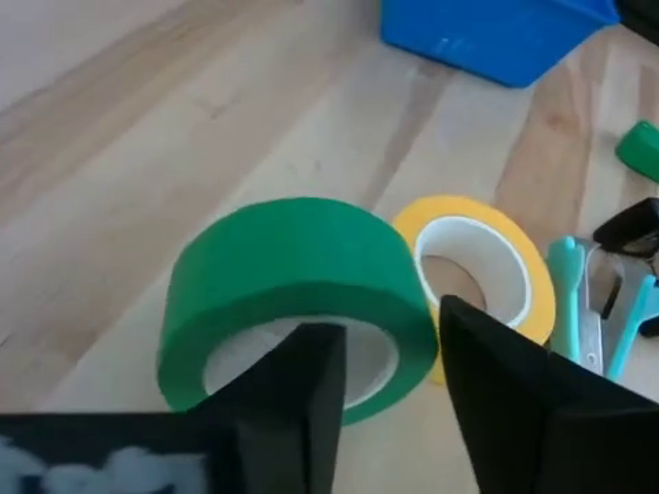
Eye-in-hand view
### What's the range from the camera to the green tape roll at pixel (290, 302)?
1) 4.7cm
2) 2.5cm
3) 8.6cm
3) 8.6cm

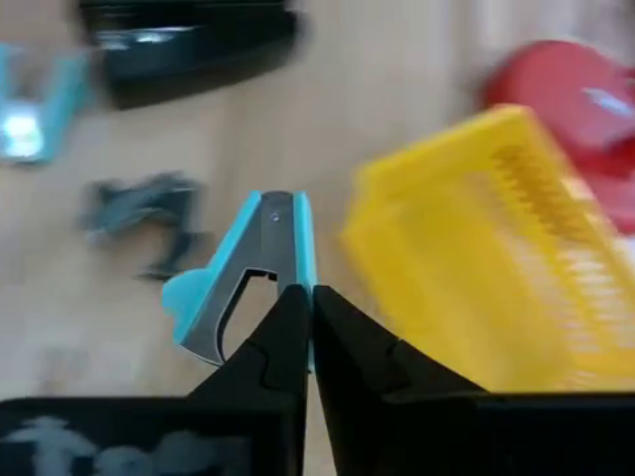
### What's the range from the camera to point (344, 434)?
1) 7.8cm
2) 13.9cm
1) 7.8cm

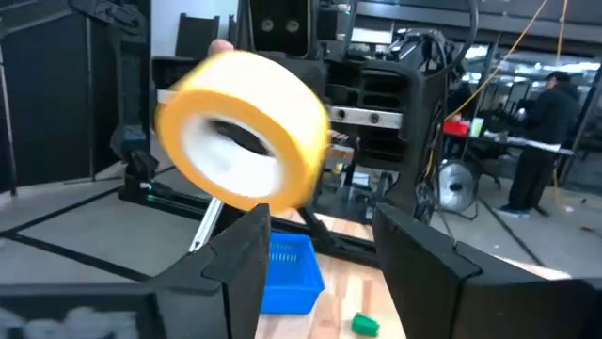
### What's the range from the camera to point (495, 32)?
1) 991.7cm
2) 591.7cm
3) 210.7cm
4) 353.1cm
4) 353.1cm

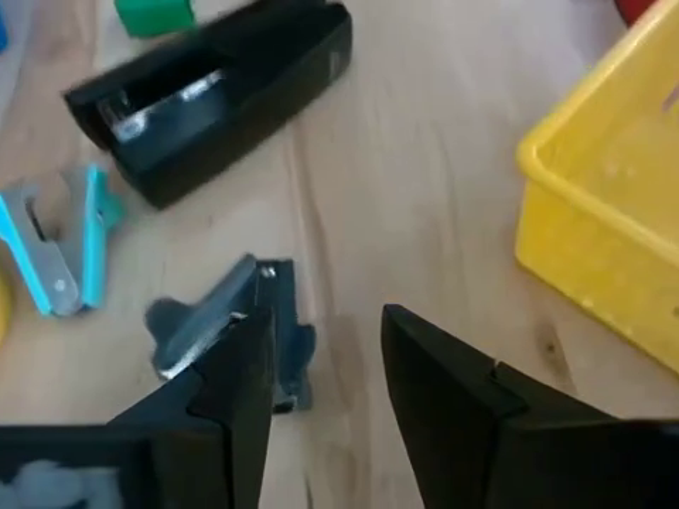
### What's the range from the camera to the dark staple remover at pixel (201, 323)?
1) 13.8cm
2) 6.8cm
1) 13.8cm

